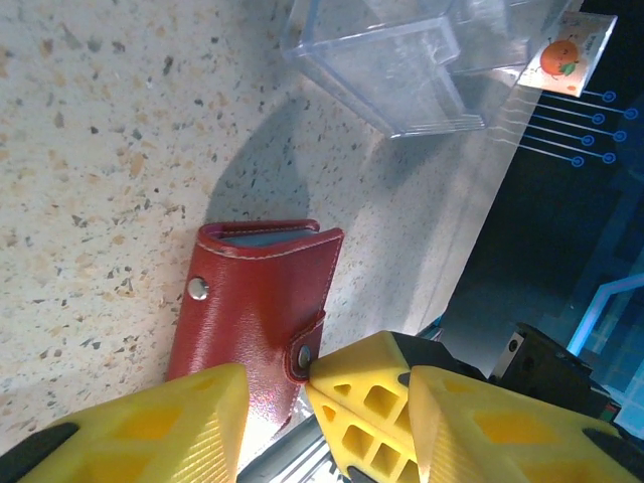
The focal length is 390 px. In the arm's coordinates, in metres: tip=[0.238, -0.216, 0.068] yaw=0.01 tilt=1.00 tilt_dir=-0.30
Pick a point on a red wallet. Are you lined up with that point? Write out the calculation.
Red wallet: at (254, 299)
Spot straight below the gripper: (189, 296)
Error right in the picture ≈ 0.014 m
Error up in the picture ≈ -0.007 m
Picture right, in the arm's axes = (cos(yaw), sin(yaw)) = (cos(0.01), sin(0.01)) = (1.000, 0.010)
Picture up, in the arm's axes = (-sin(yaw), cos(yaw)) = (-0.010, 1.000)
Move = error right · picture right + error up · picture up = 0.014 · (1.000, 0.010) + (-0.007) · (-0.010, 1.000) = (0.014, -0.007) m
New position = tip + move = (0.238, -0.216) + (0.014, -0.007) = (0.252, -0.223) m
Distance to move = √(0.014² + (-0.007)²) = 0.016 m
Lined up (within 0.02 m)? 0.016 < 0.02, so yes
